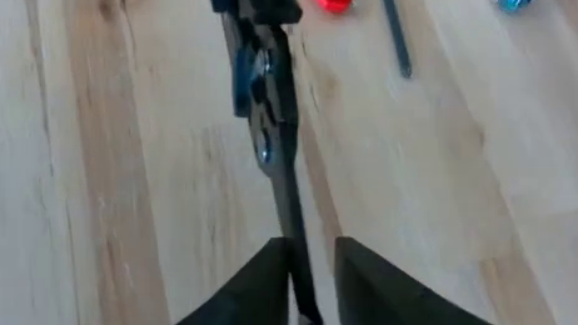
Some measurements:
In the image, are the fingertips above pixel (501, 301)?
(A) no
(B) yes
(B)
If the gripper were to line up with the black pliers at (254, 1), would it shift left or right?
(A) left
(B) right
(A)
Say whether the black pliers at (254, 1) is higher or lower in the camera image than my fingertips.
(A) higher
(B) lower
(A)
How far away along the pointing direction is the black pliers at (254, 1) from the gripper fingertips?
12 mm
